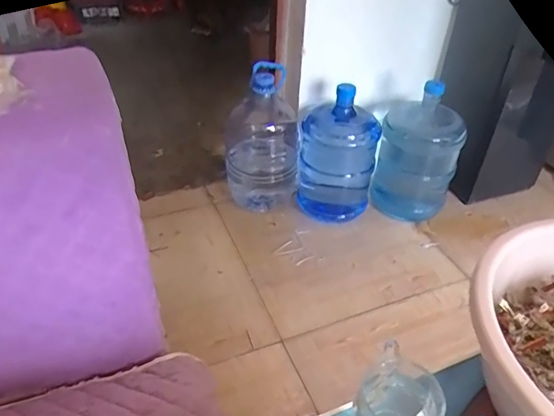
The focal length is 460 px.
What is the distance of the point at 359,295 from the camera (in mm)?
1284

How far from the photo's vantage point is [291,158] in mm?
1477

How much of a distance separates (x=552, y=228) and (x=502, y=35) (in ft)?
3.371

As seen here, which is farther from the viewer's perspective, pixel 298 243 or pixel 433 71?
pixel 433 71

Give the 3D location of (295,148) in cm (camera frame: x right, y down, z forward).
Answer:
(5.9, -18.7, 146.0)

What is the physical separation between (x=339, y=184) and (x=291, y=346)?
51.9 cm

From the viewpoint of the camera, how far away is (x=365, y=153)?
4.541ft

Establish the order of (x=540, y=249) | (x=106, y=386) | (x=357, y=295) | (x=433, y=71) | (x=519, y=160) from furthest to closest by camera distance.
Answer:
(x=519, y=160), (x=433, y=71), (x=357, y=295), (x=106, y=386), (x=540, y=249)

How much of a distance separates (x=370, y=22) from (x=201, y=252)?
900 millimetres

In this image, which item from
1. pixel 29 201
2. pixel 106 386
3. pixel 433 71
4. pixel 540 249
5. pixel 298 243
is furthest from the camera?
pixel 433 71

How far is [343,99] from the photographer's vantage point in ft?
4.524

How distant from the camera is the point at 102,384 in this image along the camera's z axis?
1.953ft

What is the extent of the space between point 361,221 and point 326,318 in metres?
0.401

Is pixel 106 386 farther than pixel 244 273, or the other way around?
pixel 244 273

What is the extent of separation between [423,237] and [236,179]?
637 millimetres

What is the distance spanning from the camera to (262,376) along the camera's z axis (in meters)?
1.111

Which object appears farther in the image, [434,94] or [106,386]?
[434,94]

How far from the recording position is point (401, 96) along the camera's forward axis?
1665mm

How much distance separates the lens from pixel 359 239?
4.764 feet

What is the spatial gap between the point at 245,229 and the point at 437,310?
610 millimetres

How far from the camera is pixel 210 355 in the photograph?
1.130 metres

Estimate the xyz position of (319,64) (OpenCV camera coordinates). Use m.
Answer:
(0.137, -0.468, 1.510)

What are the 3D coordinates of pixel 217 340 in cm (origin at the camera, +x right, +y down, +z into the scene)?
(-15.0, 33.1, 116.1)
